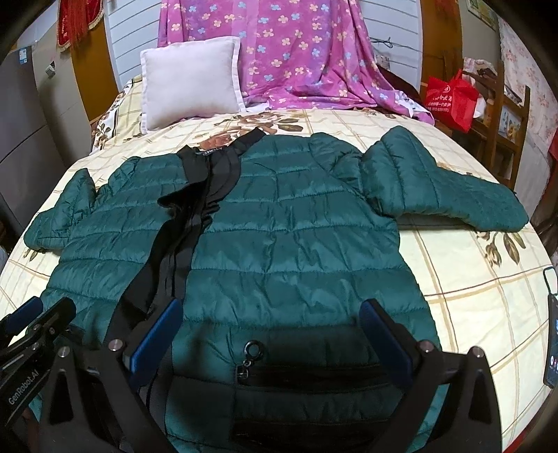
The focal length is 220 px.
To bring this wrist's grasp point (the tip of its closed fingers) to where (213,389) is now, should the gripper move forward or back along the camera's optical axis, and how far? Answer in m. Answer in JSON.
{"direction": "back", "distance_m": 0.022}

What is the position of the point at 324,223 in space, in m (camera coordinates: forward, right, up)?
(0.202, 0.053, 0.014)

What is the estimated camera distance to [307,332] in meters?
0.131

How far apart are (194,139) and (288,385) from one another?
53.7 centimetres

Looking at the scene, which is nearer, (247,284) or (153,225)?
(247,284)

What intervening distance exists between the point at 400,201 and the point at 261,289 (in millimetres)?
160

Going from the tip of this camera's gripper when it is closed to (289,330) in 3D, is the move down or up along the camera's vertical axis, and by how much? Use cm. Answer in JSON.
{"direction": "down", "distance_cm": 2.5}

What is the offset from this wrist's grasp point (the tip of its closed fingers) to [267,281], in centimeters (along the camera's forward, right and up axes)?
(3.3, -0.3, 0.3)

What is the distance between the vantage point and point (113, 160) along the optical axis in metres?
0.501

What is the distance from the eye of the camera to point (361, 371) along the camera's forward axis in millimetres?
107

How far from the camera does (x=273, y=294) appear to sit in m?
0.153

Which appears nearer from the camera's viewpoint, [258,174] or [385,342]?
[385,342]

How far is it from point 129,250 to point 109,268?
31 millimetres

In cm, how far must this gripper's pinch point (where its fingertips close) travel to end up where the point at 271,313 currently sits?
2.1

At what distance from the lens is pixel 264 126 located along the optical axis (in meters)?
0.485

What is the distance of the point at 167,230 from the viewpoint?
204 millimetres

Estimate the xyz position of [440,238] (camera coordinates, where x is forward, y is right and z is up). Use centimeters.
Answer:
(20.2, 21.1, -0.1)

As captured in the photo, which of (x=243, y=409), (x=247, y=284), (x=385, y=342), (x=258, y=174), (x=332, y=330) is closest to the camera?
(x=385, y=342)

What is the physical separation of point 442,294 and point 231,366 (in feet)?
0.666

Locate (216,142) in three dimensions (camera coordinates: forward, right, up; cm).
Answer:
(43.7, -12.0, 21.6)

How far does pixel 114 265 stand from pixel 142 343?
0.163m

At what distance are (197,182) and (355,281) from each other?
0.204 m

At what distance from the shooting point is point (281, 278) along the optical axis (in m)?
0.163

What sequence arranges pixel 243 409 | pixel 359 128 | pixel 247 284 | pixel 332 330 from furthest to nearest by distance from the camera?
pixel 359 128, pixel 247 284, pixel 332 330, pixel 243 409

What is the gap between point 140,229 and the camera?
0.729 ft

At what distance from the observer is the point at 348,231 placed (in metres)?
0.189
